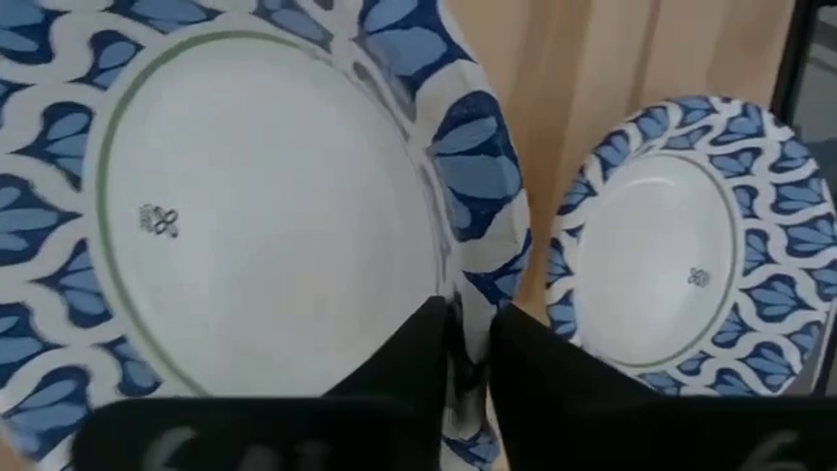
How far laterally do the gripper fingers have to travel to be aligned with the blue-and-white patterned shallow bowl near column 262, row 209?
0.078 m left
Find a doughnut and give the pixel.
not in frame
